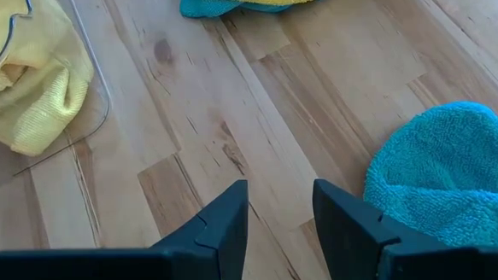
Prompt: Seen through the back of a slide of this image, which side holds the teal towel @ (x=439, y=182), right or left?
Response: Left

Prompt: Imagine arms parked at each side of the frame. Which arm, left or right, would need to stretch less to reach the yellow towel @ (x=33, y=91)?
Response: Left

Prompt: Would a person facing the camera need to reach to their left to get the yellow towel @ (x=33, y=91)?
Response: No

